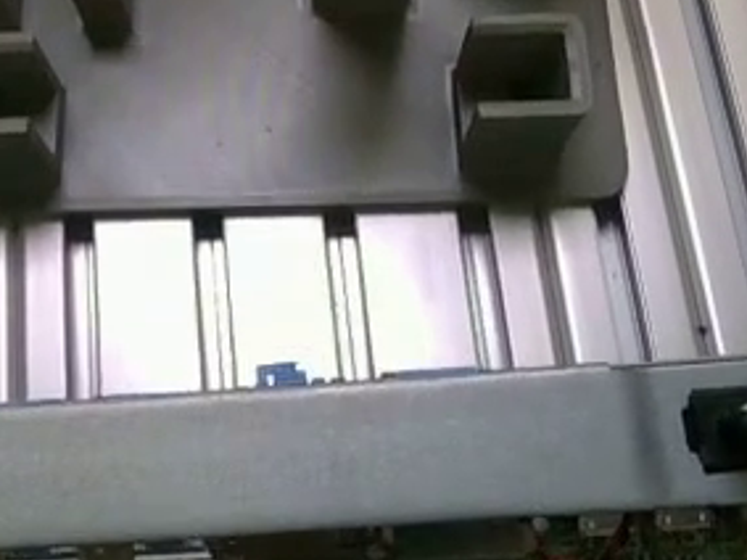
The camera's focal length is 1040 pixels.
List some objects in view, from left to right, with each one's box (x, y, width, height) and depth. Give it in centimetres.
1. blue plastic part: [256, 362, 55, 26], 29.5 cm
2. gray rectangular block: [451, 13, 143, 180], 30.1 cm

